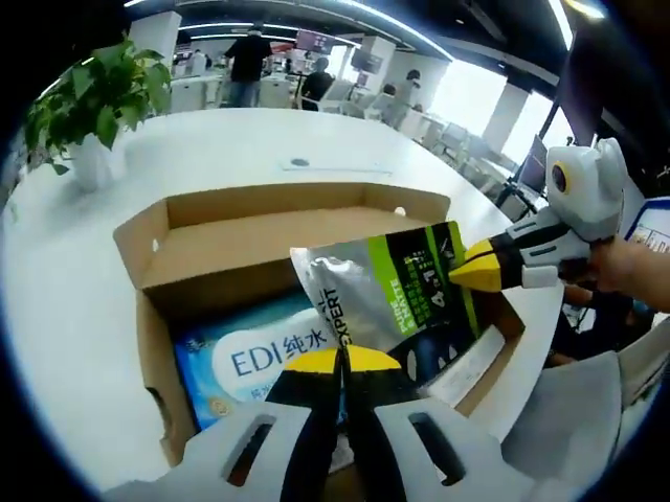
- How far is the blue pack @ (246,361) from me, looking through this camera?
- 13.4 cm.
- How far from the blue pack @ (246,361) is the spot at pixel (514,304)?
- 44.1 cm.
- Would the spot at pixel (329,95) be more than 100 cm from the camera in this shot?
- Yes.
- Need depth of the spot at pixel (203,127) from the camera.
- 50.0 cm.
